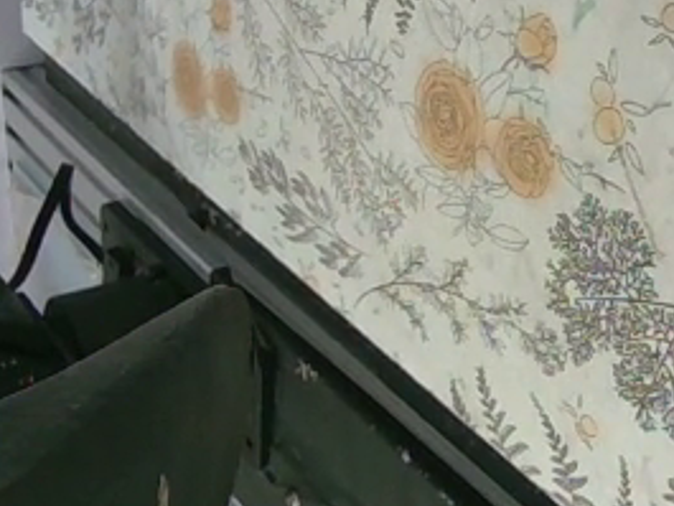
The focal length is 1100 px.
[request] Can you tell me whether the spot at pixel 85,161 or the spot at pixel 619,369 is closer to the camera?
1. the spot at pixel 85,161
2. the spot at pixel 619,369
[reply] 2
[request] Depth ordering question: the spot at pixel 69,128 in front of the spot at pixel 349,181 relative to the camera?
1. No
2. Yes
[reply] 1
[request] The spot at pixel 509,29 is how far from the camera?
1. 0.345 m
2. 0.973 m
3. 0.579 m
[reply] 1
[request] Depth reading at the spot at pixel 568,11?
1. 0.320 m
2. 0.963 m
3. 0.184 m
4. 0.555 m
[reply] 1
